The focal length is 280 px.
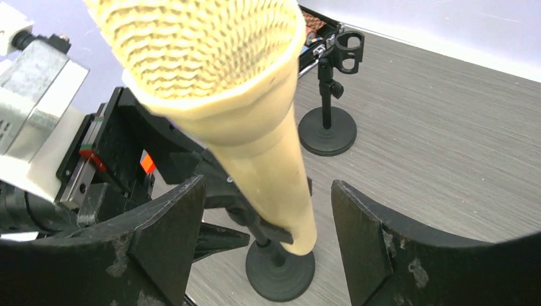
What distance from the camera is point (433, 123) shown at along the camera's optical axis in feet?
1.731

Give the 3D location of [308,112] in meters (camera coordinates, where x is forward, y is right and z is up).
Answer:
(0.568, 0.075, 0.085)

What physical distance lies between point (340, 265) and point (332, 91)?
269 millimetres

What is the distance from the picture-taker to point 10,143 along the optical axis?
0.421 feet

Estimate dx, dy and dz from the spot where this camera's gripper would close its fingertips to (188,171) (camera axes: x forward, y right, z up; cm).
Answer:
(8.4, -6.8, 0.2)

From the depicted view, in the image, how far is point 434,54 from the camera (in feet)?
2.023

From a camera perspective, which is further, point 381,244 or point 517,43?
point 517,43

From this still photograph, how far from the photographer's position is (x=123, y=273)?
0.228ft

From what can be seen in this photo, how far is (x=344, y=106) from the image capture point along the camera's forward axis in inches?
22.86

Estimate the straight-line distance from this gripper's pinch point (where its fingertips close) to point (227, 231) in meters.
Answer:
0.075

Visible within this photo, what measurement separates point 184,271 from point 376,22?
2.413 ft

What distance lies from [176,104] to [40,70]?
9.0cm

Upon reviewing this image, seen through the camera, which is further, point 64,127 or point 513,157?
point 513,157

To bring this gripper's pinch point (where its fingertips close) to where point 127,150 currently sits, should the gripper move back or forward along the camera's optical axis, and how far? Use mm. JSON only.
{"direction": "forward", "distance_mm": 44}

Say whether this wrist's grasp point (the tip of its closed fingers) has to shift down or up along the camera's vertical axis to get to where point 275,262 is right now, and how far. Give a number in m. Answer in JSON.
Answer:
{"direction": "down", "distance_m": 0.151}

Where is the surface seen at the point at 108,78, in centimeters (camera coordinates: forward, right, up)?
(63.6, -38.1, 17.6)

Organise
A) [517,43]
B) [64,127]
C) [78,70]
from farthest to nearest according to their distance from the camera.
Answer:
[517,43] → [64,127] → [78,70]

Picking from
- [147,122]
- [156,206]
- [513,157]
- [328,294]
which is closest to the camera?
[156,206]

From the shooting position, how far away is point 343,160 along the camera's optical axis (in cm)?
51.6

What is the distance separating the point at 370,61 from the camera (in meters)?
0.635

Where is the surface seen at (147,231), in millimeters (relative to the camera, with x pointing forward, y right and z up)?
(82, -37, -23)

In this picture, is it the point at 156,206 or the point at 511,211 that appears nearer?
the point at 156,206

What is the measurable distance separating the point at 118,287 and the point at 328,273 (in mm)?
402

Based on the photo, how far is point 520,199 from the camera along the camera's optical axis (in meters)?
0.434

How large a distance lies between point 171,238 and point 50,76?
9.1 centimetres

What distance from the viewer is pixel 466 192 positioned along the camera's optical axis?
0.452 m

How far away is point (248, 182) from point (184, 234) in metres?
0.035
